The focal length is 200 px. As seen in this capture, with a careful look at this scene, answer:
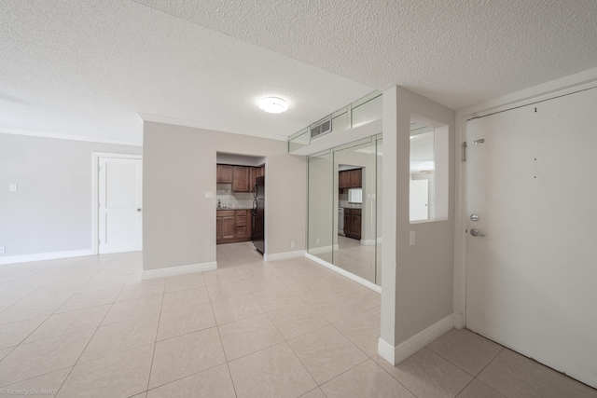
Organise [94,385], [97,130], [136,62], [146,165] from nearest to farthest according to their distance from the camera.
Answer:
1. [94,385]
2. [136,62]
3. [146,165]
4. [97,130]

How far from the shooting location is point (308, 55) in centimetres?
130

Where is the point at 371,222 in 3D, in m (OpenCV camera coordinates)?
(1.30, 0.41, 3.52)

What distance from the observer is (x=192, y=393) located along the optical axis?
1.33 metres

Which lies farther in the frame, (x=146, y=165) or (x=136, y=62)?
(x=146, y=165)

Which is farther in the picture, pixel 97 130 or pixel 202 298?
pixel 97 130

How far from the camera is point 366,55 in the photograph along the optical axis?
1291mm

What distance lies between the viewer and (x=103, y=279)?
10.4 feet

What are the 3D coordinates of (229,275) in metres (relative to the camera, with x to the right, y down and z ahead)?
(-1.16, 1.30, 3.37)

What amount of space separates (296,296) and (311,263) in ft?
4.67

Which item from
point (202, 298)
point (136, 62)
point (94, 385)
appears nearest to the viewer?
point (94, 385)

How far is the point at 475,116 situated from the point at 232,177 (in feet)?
17.8

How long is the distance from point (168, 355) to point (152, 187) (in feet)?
8.01

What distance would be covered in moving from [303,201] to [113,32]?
11.7 ft

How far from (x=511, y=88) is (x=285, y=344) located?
2.94 meters

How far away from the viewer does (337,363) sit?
1601 mm

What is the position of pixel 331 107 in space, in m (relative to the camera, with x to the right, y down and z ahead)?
(0.45, -1.23, 2.68)

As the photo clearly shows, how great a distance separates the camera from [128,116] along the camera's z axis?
10.2 feet

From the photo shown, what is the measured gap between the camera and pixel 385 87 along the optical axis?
166 centimetres

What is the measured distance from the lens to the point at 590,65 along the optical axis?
1368 mm

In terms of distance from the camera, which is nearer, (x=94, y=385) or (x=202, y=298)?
(x=94, y=385)

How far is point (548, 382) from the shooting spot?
4.77ft

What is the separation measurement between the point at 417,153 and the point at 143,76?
15.8ft
